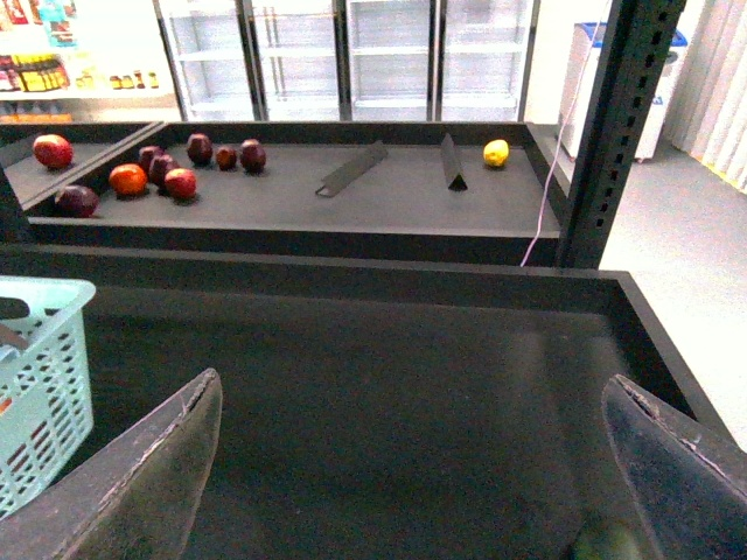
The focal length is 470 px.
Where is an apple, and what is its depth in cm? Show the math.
Location: (53, 151)
Opposite edges: (53, 134), (53, 168)
Size in pixels = 168 - 134 = 34 px
Actual size ≈ 9.9 cm
Distance = focal length · actual size / size in pixels = 470 · 9.9 / 34 = 136.9 cm
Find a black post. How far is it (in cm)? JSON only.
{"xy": [642, 26], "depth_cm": 56.6}
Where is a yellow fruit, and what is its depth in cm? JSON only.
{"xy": [496, 151], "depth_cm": 130.5}
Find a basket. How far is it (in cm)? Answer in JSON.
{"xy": [44, 387], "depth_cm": 45.3}
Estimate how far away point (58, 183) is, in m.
1.10
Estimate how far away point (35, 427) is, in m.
0.45
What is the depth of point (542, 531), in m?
0.47
